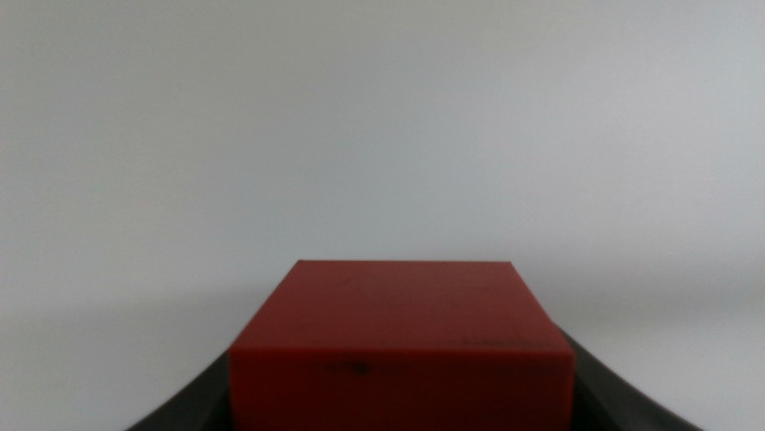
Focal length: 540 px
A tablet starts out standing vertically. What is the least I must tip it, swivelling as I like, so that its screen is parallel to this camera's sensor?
83 deg.
